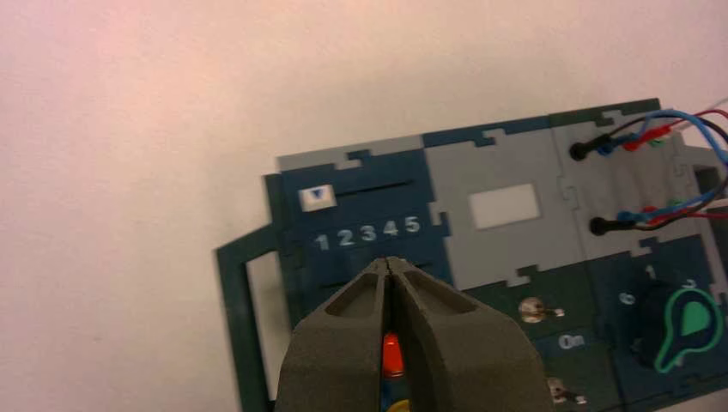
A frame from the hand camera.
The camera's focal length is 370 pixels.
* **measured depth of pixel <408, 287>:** 104mm
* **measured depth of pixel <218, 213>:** 317mm
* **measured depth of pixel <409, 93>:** 356mm
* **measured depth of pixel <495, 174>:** 263mm
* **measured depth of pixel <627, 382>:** 255mm
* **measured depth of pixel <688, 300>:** 245mm
